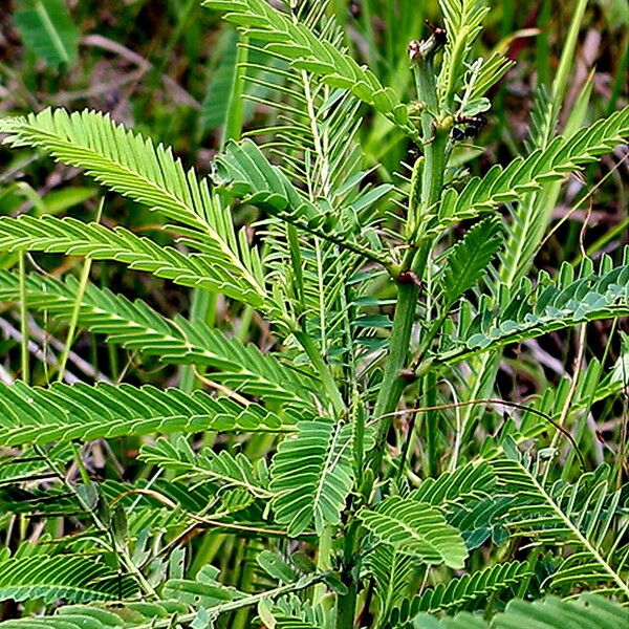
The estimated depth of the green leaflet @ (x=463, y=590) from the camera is 17.4in.
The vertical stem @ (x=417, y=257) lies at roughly 17.0in from the camera.
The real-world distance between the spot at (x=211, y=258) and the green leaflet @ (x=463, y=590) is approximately 4.4in.
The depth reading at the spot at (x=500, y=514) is 17.8in.
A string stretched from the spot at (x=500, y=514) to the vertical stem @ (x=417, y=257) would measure 3.0in.
